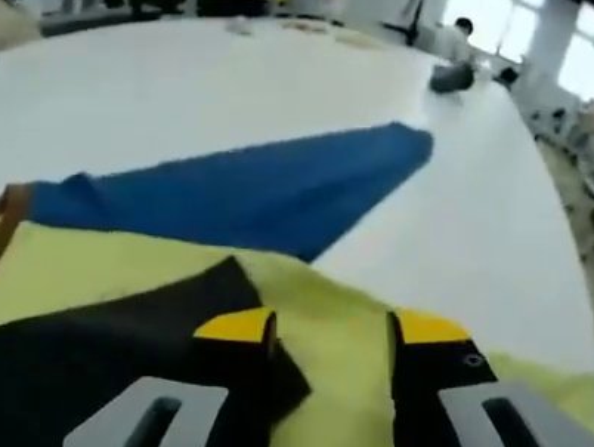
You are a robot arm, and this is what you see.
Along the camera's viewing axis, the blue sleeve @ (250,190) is 24.0 centimetres out.
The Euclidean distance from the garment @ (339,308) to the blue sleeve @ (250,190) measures 11.6 centimetres.
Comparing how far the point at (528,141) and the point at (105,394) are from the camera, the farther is the point at (528,141).
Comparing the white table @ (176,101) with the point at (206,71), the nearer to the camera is the white table @ (176,101).
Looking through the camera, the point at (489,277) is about 21.3 centimetres away.
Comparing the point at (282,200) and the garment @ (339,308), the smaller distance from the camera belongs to the garment @ (339,308).
